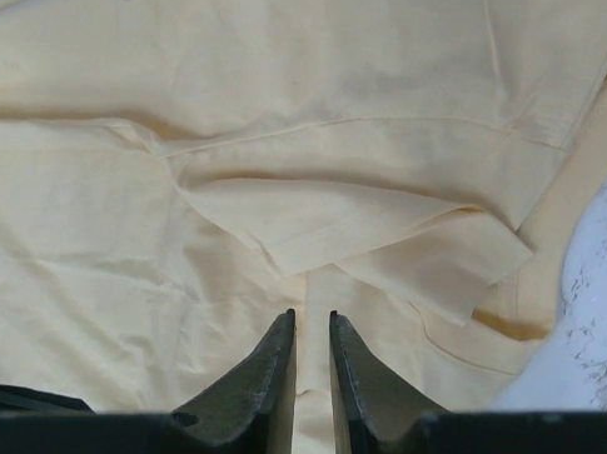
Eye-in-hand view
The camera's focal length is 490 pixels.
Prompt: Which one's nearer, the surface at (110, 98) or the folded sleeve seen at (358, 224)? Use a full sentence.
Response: Out of the surface at (110, 98) and the folded sleeve seen at (358, 224), closest to the camera is the folded sleeve seen at (358, 224).

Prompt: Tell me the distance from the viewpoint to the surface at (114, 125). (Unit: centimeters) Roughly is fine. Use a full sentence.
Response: Relative to the camera, the surface at (114, 125) sits at a depth of 31 cm.

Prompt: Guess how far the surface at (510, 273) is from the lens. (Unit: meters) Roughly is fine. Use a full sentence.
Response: From where the picture was taken, the surface at (510, 273) is about 0.26 m away.

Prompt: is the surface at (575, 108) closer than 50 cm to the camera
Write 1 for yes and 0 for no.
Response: 1

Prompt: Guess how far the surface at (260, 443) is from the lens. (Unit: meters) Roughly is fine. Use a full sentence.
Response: The camera is separated from the surface at (260, 443) by 0.06 m.

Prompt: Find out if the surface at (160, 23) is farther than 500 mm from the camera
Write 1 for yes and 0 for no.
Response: 0

